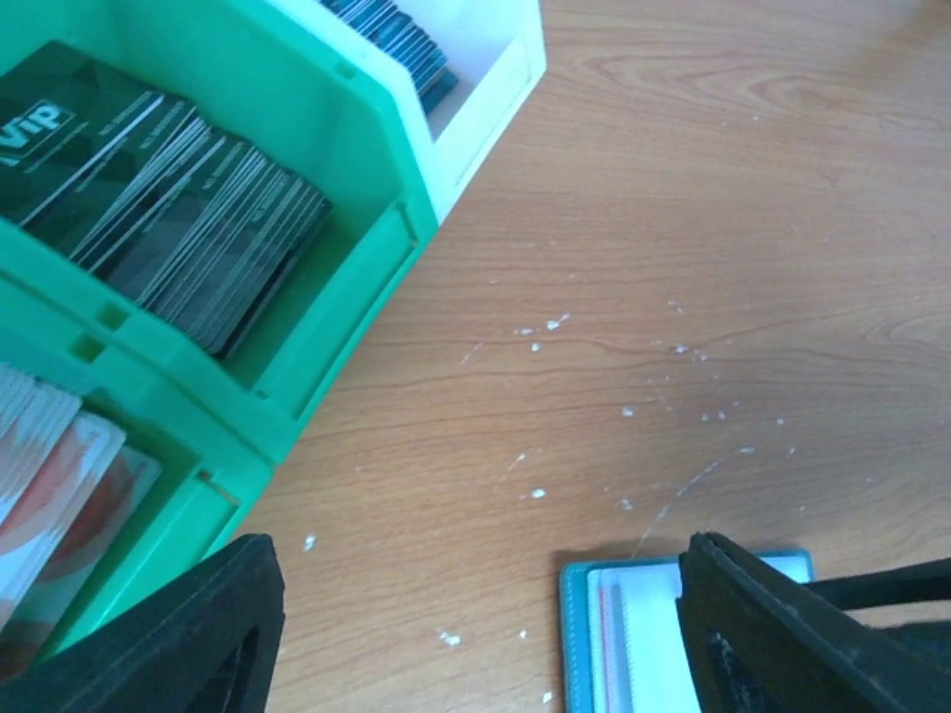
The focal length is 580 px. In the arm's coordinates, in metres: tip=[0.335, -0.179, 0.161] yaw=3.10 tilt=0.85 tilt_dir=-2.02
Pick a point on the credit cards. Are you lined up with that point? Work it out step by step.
Credit cards: pixel (193, 208)
Spot straight below the gripper: (323, 562)
Gap right in the picture ≈ -0.063 m
Gap up in the picture ≈ 0.129 m
Picture right, in the arm's axes = (cos(yaw), sin(yaw)) = (cos(3.10), sin(3.10)) = (-0.999, 0.042)
Picture up, in the arm's axes = (-sin(yaw), cos(yaw)) = (-0.042, -0.999)
Move = gap right * picture right + gap up * picture up = -0.063 * (-0.999, 0.042) + 0.129 * (-0.042, -0.999) = (0.058, -0.132) m
Goal = tip + move = (0.335, -0.179) + (0.058, -0.132) = (0.393, -0.311) m
Length of the move = sqrt(0.058^2 + (-0.132)^2) = 0.144 m
Lined up (within 0.02 m)? 0.144 >= 0.02, so no
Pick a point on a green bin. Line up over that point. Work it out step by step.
Green bin: pixel (364, 149)
Spot straight below the gripper: (323, 562)
Gap right in the picture ≈ -0.005 m (measured in the arm's xy plane; from this camera angle, the point appears right of the landing spot)
Gap up in the picture ≈ 0.148 m
Picture right, in the arm's axes = (cos(yaw), sin(yaw)) = (cos(3.10), sin(3.10)) = (-0.999, 0.042)
Picture up, in the arm's axes = (-sin(yaw), cos(yaw)) = (-0.042, -0.999)
Move = gap right * picture right + gap up * picture up = -0.005 * (-0.999, 0.042) + 0.148 * (-0.042, -0.999) = (-0.001, -0.148) m
Goal = tip + move = (0.335, -0.179) + (-0.001, -0.148) = (0.334, -0.327) m
Length of the move = sqrt((-0.001)^2 + (-0.148)^2) = 0.148 m
Lined up already (within 0.02 m)? 0.148 >= 0.02, so no
